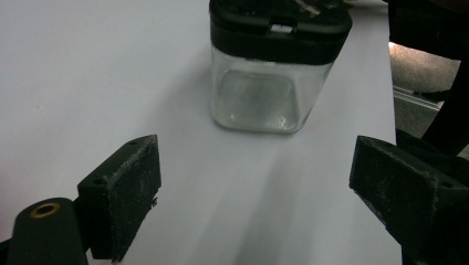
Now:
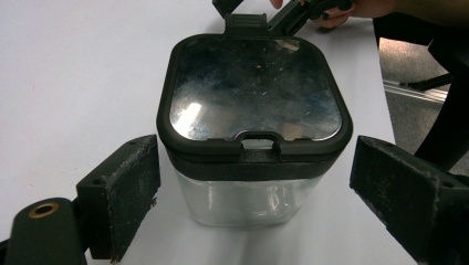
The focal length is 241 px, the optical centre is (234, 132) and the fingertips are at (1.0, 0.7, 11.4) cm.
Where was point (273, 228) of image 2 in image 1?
[282, 138]
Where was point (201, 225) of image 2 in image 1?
[218, 126]
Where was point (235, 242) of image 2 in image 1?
[246, 145]
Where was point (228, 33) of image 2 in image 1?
out of view
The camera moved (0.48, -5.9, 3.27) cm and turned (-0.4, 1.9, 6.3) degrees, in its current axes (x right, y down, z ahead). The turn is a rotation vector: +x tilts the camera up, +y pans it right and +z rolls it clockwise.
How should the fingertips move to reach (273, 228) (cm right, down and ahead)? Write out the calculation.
Same point in image 1: (282, 138)
Lens distortion: small
Without the rotation = (282, 138) rotated by (0.4, -1.9, -6.3) degrees = (274, 131)
Shift in y = 131 - 228 = -97 px
Pixels from centre = 131 - 132 = -1 px
Depth = (focal length * move down - pixels from centre * move ahead) / shift = (241 * (-5.9) - (-1) * 3.27) / (-97) = (-1421.9 - (-3.27)) / (-97) = -1418.63 / (-97) = 14.6 cm
Right of the camera = (x - centre x) * depth / focal length = (273 - 234) * 14.6 / 241 = 2.4 cm
Down from the camera = (y - centre y) * depth / focal length = (228 - 132) * 14.6 / 241 = 5.8 cm
From the fingertips = (right, down, depth) - fingertips = (2.4, 5.8, 14.6) - (1.0, 0.7, 11.4) = (1.4, 5.1, 3.2) cm
Is that point where the fingertips would close? no
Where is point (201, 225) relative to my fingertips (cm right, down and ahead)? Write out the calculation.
Same point in image 1: (218, 126)
Lens distortion: small
Without the rotation = (218, 126) rotated by (0.4, -1.9, -6.3) degrees = (209, 127)
Shift in y = 127 - 225 = -98 px
Pixels from centre = 127 - 132 = -5 px
Depth = (focal length * move down - pixels from centre * move ahead) / shift = (241 * (-5.9) - (-5) * 3.27) / (-98) = (-1421.9 - (-16.35)) / (-98) = -1405.55 / (-98) = 14.3 cm
Right of the camera = (x - centre x) * depth / focal length = (201 - 234) * 14.3 / 241 = -2.0 cm
Down from the camera = (y - centre y) * depth / focal length = (225 - 132) * 14.3 / 241 = 5.5 cm
From the fingertips = (right, down, depth) - fingertips = (-2.0, 5.5, 14.3) - (1.0, 0.7, 11.4) = (-3.0, 4.8, 2.9) cm
Is that point where the fingertips would close? no
